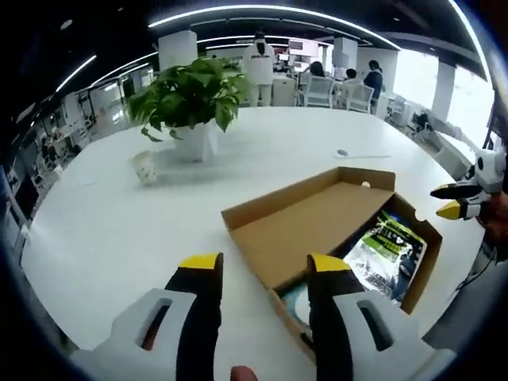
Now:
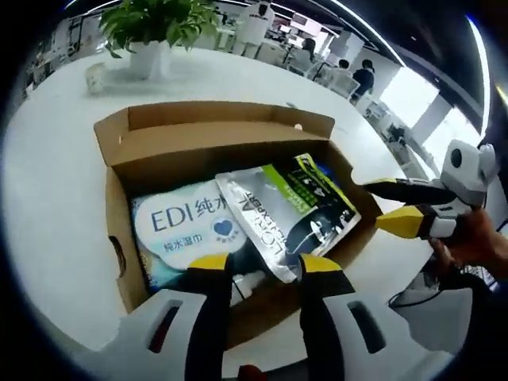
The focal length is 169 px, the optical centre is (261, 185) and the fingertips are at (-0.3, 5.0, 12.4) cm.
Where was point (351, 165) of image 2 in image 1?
[413, 207]
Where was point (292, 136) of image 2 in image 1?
[371, 203]
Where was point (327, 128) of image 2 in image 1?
[391, 182]
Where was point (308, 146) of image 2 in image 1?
[383, 206]
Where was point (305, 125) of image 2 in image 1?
[372, 182]
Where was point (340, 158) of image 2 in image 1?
[405, 204]
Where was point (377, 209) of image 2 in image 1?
[436, 234]
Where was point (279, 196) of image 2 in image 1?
[379, 257]
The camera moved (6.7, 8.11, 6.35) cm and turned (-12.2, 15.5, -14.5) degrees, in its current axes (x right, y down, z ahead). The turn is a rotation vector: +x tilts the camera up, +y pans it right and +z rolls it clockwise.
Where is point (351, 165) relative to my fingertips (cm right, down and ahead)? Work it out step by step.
Match in image 1: (413, 207)
Lens distortion: too large to triangulate
Depth by eye ≈ 22.8 cm
Right of the camera ≈ 13.6 cm
Down from the camera ≈ -2.9 cm
From the fingertips = (right, down, depth) − fingertips = (13.6, -2.9, 22.8) − (-0.3, 5.0, 12.4) = (13.9, -7.9, 10.4) cm
Would closing now pinch that exact spot? no
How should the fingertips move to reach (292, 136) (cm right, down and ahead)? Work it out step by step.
Match in image 1: (371, 203)
Lens distortion: too large to triangulate
Depth by eye ≈ 22.5 cm
Right of the camera ≈ 4.3 cm
Down from the camera ≈ -6.8 cm
From the fingertips = (right, down, depth) − fingertips = (4.3, -6.8, 22.5) − (-0.3, 5.0, 12.4) = (4.6, -11.8, 10.1) cm
Would closing now pinch that exact spot? no
